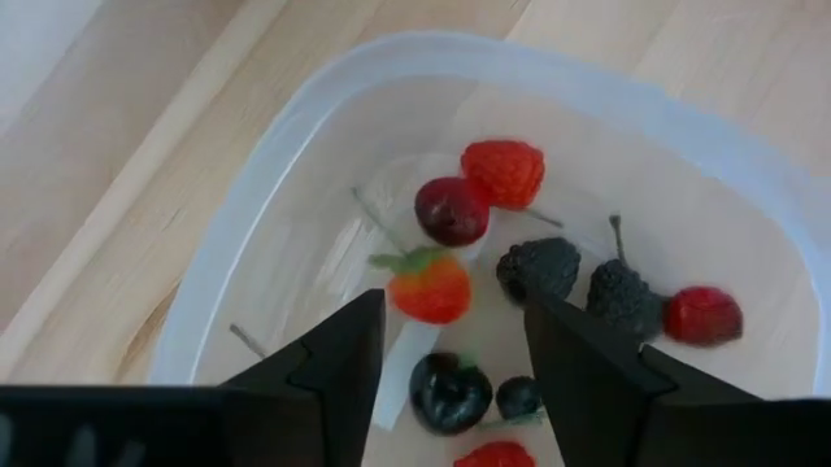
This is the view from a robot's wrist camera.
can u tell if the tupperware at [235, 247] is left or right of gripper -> Left
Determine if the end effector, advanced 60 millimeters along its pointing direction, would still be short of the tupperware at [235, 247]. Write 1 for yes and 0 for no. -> 0
